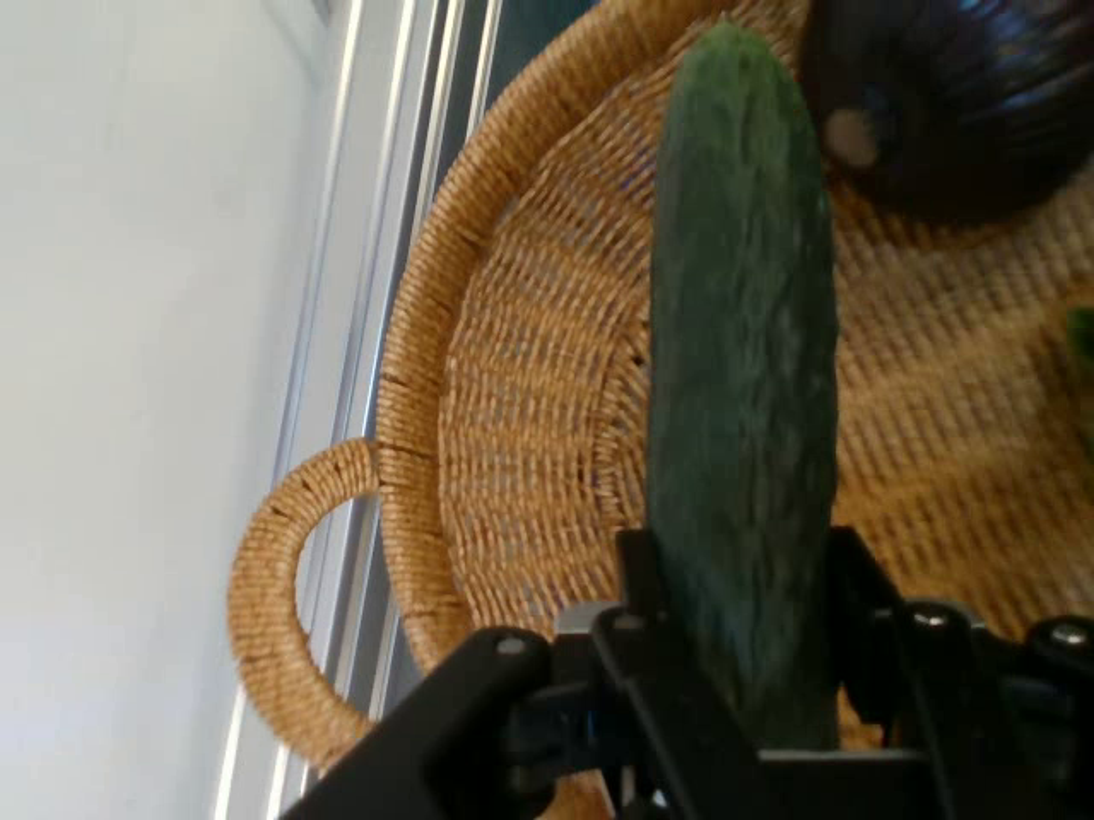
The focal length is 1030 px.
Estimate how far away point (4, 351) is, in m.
0.391
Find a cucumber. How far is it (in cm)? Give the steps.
Pixel: (744, 378)
Opposite edges: (652, 386), (835, 386)
Apparent span = 835 - 652 = 183 px
Real span ~ 2.9 cm
Distance = focal length * real span / apparent span = 1030 * 2.9 / 183 = 16.3 cm
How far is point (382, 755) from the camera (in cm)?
11.0
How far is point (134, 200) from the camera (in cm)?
43.3
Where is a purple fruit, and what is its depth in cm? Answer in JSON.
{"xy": [958, 103], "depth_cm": 24.4}
